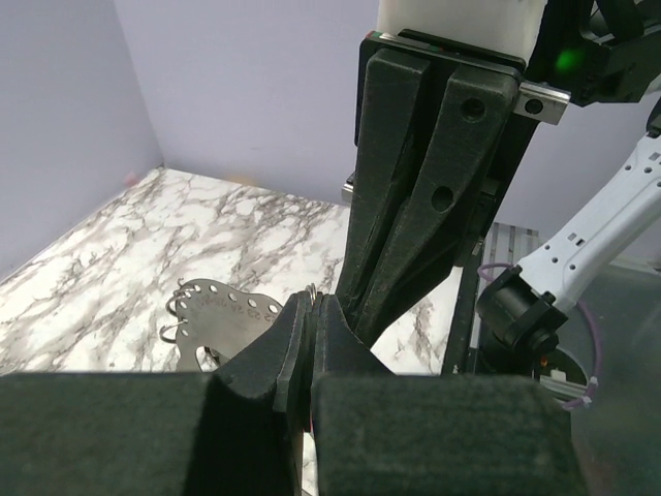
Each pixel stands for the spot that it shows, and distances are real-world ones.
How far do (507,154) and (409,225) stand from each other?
0.178 feet

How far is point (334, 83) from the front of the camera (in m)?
0.706

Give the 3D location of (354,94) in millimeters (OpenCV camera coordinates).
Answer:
(36, -275, 700)

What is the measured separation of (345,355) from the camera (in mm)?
88

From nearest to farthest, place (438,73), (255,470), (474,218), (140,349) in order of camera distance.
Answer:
(255,470)
(438,73)
(474,218)
(140,349)

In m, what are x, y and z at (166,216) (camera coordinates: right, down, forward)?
(-0.329, -0.072, 0.793)

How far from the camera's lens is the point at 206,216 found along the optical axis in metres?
0.792

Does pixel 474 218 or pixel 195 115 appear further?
pixel 195 115

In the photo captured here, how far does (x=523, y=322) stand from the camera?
0.428 metres

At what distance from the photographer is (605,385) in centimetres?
51.7

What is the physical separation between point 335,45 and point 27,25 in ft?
1.561

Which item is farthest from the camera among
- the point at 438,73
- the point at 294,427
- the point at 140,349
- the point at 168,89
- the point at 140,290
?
the point at 168,89

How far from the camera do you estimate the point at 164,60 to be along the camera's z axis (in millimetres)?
782

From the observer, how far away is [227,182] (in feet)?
2.902

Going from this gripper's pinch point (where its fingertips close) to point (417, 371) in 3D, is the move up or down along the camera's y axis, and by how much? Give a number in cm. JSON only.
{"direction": "down", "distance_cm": 13.8}

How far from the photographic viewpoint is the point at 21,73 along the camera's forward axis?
624 millimetres

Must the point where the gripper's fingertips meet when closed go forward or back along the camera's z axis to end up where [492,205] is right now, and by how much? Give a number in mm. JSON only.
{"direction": "forward", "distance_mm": 29}

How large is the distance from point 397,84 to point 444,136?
0.99 inches

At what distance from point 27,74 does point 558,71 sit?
756 millimetres

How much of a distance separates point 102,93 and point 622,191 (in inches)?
33.54

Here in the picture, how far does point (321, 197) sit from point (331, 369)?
2.633 ft

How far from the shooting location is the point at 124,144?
2.760 feet

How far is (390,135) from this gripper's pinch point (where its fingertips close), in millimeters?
69

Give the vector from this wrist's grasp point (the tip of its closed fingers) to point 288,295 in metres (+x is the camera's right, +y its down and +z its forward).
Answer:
(-0.064, 0.047, 0.488)

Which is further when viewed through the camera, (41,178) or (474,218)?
(41,178)

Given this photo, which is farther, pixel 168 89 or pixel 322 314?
pixel 168 89

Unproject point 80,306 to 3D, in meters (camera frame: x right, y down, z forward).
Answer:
(-0.393, 0.083, 0.620)
